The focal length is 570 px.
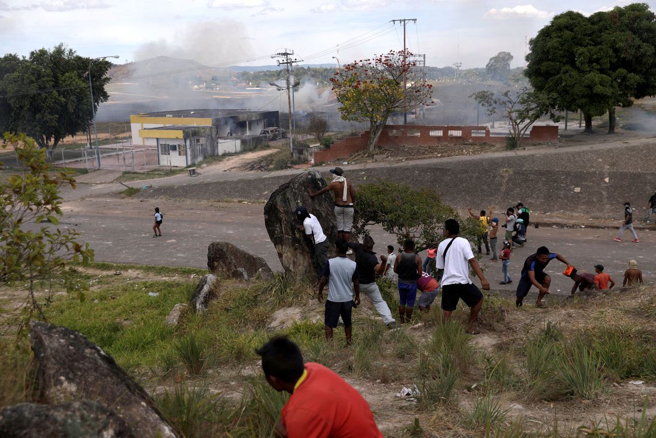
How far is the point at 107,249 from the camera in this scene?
1753 centimetres

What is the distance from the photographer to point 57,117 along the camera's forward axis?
37062 mm

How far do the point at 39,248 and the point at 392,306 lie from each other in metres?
5.91

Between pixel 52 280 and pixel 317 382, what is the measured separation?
522 inches

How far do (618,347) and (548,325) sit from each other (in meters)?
1.01

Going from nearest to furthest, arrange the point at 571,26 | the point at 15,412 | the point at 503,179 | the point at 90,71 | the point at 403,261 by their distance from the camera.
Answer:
1. the point at 15,412
2. the point at 403,261
3. the point at 503,179
4. the point at 571,26
5. the point at 90,71

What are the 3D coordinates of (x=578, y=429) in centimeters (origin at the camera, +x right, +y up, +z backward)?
(171, -143, -393)

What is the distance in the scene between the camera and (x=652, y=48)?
26.0 meters

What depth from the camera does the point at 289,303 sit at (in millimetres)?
9531

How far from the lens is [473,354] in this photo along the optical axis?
6.04m

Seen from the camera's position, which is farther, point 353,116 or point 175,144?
point 175,144

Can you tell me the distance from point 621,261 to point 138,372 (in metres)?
12.5

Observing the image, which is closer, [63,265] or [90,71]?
[63,265]

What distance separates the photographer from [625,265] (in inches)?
551

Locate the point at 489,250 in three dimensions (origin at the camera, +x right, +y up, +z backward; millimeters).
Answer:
(4418, -871, -15680)

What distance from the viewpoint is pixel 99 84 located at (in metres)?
39.3

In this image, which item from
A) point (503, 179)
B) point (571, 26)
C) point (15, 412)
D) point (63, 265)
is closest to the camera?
point (15, 412)

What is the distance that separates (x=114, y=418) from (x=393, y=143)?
29407mm

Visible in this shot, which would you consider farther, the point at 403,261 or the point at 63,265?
the point at 403,261

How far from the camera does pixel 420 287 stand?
8.80m

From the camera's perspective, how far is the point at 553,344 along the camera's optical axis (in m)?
5.87

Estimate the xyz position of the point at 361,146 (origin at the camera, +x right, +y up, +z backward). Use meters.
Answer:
(1.82, 3.97, -31.64)

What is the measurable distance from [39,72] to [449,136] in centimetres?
2539
